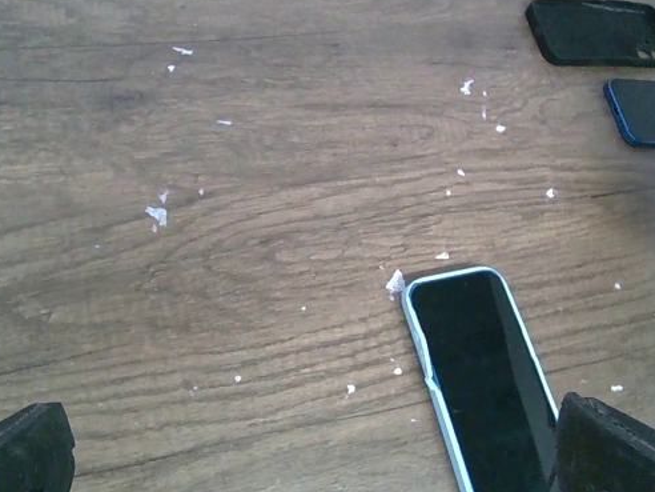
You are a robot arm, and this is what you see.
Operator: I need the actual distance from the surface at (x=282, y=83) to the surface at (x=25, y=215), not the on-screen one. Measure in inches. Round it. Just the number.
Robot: 8
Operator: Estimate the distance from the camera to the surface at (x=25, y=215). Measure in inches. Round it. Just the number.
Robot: 12
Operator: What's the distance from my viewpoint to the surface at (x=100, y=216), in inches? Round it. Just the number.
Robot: 13
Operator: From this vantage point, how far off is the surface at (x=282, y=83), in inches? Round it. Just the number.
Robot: 16
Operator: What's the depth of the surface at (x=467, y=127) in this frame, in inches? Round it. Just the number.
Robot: 17
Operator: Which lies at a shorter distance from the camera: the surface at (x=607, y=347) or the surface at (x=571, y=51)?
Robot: surface at (x=607, y=347)
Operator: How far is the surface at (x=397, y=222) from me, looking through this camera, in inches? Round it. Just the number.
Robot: 15
